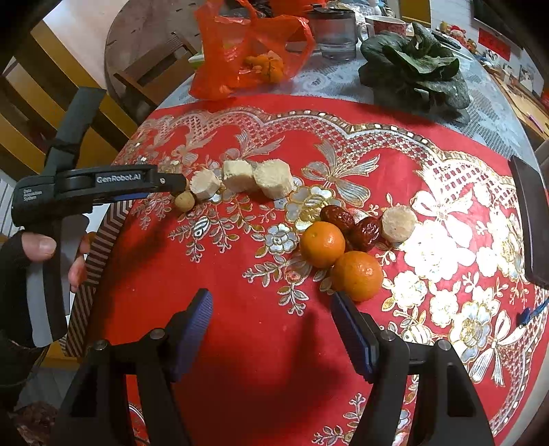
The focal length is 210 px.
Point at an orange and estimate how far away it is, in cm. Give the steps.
Position in the image: (323, 242)
Edge pixels: (306, 260), (337, 228)
Size in pixels = √((337 - 306)² + (260 - 228)²) = 45 px
Actual size ≈ 3.1 cm
Distance = focal length · actual size / size in pixels = 210 · 3.1 / 45 = 14.5 cm
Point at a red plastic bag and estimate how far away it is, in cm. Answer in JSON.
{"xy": [214, 82], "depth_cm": 27.2}
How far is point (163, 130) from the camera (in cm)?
32.8
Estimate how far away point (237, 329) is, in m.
0.157
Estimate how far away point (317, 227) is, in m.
0.142
